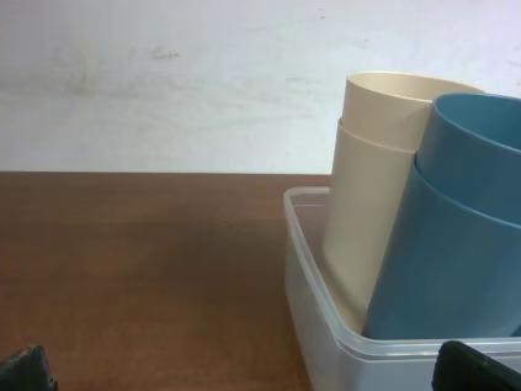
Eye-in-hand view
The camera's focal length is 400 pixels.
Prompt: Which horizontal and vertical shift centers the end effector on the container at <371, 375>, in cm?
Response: Right: 6.9 cm / down: 10.1 cm.

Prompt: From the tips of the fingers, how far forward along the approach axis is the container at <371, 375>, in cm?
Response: 9.1 cm.

